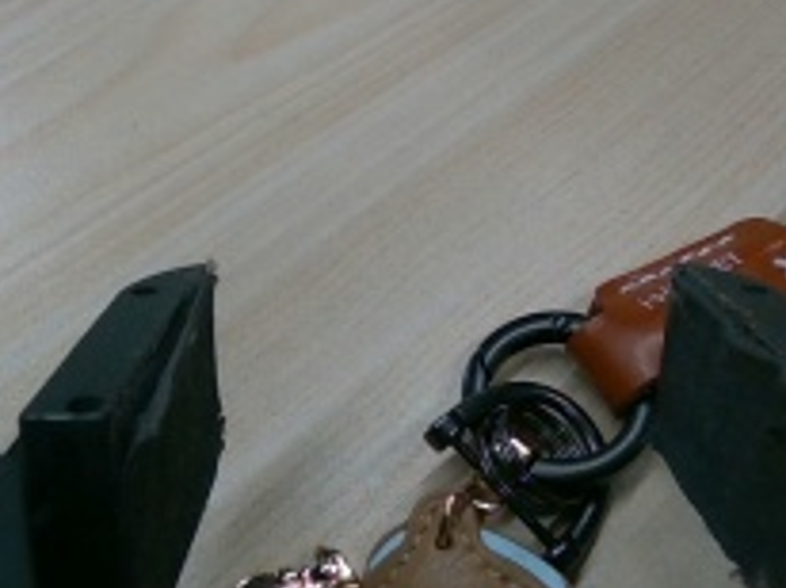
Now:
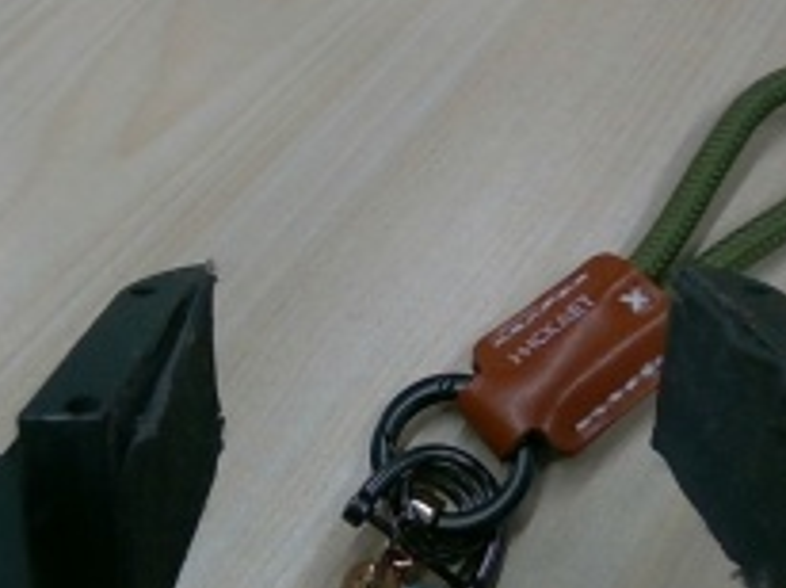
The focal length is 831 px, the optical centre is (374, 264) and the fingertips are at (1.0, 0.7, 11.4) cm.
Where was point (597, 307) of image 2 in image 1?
[746, 266]
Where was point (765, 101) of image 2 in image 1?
out of view
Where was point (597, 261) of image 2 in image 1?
[747, 225]
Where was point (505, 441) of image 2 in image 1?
[623, 390]
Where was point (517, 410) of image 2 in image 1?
[644, 355]
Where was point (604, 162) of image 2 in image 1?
[756, 140]
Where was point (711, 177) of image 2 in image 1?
out of view
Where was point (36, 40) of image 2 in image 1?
out of view
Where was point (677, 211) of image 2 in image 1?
out of view
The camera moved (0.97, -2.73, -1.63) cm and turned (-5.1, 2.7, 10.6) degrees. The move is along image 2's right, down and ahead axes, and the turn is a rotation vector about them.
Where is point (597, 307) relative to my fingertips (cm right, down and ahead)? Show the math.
Same point in image 1: (746, 266)
Lens distortion: small
Corrected for the turn = (746, 266) rotated by (5.1, -2.7, -10.6) degrees = (690, 129)
Parallax in y = 129 − 307 = -178 px
Pixels from centre = 129 − 264 = -135 px
Depth = (focal length × move down − pixels from centre × move ahead) ÷ parallax = (831 × (-2.73) − (-135) × (-1.63)) ÷ (-178) = (-2268.63 − 220.05) ÷ (-178) = -2488.68 ÷ (-178) = 14.0 cm
Right of the camera = (x − centre x) × depth ÷ focal length = (597 − 374) × 14.0 ÷ 831 = 3.8 cm
Down from the camera = (y − centre y) × depth ÷ focal length = (307 − 264) × 14.0 ÷ 831 = 0.7 cm
From the fingertips = (right, down, depth) − fingertips = (3.8, 0.7, 14.0) − (1.0, 0.7, 11.4) = (2.8, 0.0, 2.6) cm
Would closing now pinch that exact spot? no
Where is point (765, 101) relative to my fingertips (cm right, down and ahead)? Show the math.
Same point in image 1: out of view, so can't triangulate
Depth by eye ≈ 16.0 cm
Right of the camera = (x − centre x) × depth ÷ focal length = (765 − 374) × 16.0 ÷ 831 = 7.5 cm
Down from the camera = (y − centre y) × depth ÷ focal length = (101 − 264) × 16.0 ÷ 831 = -3.1 cm
From the fingertips = (right, down, depth) − fingertips = (7.5, -3.1, 16.0) − (1.0, 0.7, 11.4) = (6.5, -3.8, 4.6) cm
Would closing now pinch that exact spot? no
